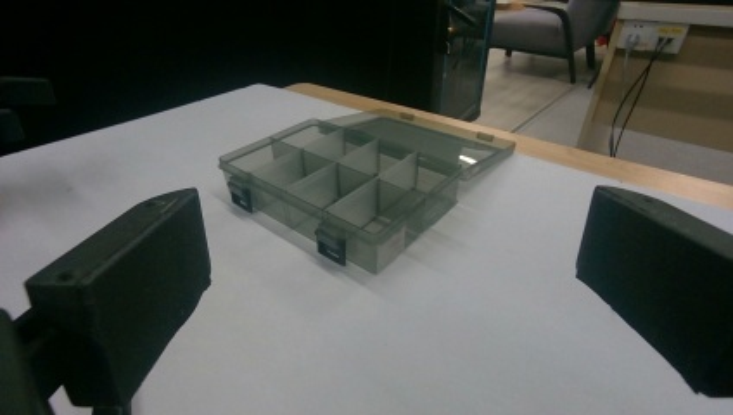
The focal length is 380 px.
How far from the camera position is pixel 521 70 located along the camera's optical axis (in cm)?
336.9

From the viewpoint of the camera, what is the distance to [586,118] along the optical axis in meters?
1.441

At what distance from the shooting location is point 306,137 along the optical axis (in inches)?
16.99

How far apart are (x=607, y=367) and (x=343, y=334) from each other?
15.6 cm

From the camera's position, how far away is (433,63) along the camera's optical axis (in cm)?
149.5

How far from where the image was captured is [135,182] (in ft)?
1.337

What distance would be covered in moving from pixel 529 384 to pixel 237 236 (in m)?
0.247

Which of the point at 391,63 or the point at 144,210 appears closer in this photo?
the point at 144,210

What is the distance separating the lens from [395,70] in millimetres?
1515

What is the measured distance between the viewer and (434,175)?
0.362 meters

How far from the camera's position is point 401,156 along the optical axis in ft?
1.254

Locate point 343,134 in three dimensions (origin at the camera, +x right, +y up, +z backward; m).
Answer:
(-0.025, 0.080, -0.414)

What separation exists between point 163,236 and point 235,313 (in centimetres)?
20.2

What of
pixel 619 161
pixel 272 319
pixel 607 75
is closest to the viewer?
pixel 272 319

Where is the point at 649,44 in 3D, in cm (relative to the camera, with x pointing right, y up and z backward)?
(92.6, 53.3, -121.9)

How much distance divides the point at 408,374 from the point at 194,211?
0.572ft

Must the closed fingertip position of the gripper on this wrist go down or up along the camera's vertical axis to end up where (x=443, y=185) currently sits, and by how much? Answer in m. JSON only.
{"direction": "up", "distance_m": 0.024}

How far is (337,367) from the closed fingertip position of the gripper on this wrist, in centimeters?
14.2

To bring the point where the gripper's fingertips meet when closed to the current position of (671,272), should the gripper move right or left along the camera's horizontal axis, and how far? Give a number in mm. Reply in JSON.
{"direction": "right", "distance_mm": 46}

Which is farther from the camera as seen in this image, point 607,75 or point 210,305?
point 607,75

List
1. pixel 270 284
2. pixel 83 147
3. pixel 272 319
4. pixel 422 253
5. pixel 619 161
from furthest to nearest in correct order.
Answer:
pixel 83 147
pixel 619 161
pixel 422 253
pixel 270 284
pixel 272 319

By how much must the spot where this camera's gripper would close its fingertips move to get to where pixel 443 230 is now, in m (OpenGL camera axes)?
(0.059, -0.014, -0.214)

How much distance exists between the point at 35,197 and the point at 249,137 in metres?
0.236

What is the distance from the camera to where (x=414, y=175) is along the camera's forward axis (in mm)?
373

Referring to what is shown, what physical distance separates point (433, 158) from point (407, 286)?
13.8 centimetres

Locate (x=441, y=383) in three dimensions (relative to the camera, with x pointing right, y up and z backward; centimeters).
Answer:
(4.3, -9.9, -21.1)
